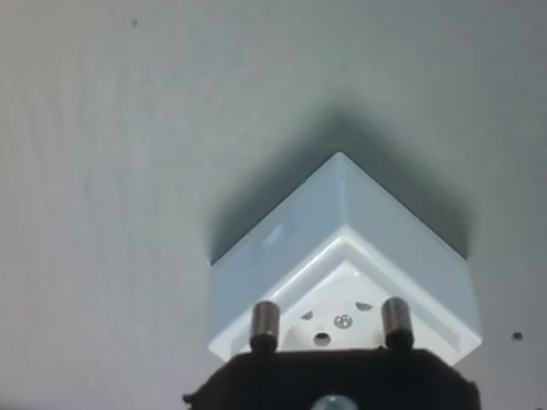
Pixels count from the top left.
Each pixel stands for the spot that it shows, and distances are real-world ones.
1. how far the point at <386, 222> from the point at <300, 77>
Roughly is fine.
5 centimeters
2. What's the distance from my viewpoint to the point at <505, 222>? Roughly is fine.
37 centimeters
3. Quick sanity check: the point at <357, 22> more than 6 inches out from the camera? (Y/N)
Y
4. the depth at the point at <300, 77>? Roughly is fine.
35 centimeters
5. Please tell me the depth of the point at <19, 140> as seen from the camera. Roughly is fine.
37 centimeters
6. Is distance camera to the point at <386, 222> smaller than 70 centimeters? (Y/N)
Y
